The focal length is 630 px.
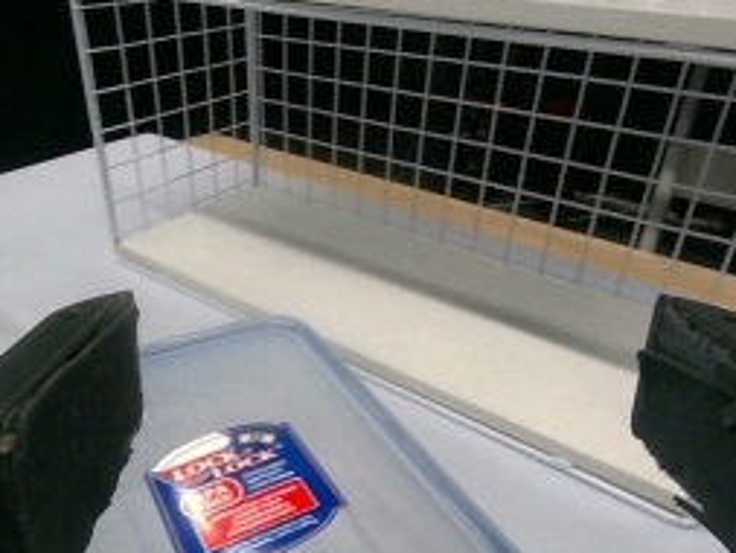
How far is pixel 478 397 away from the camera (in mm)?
327

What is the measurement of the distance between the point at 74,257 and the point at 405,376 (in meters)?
0.28

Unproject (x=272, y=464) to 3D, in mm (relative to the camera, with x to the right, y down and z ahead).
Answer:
(-31, 61, 202)

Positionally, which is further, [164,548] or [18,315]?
[18,315]

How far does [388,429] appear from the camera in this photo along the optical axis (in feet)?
0.74

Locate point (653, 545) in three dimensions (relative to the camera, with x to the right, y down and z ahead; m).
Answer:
(0.119, 0.113, 0.269)

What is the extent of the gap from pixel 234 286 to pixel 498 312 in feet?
0.56

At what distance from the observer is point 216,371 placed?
24.3 cm

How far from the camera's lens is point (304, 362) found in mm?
253

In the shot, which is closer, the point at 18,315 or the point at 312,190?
the point at 18,315

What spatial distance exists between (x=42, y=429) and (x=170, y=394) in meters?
0.17

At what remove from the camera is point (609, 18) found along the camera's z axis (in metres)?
0.23

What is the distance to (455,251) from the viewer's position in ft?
1.56

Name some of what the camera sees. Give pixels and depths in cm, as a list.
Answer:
- lid (292, 531): 18.3 cm

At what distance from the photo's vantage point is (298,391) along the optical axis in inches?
9.28

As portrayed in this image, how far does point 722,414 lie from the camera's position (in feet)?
0.25

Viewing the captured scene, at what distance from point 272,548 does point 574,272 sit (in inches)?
13.82
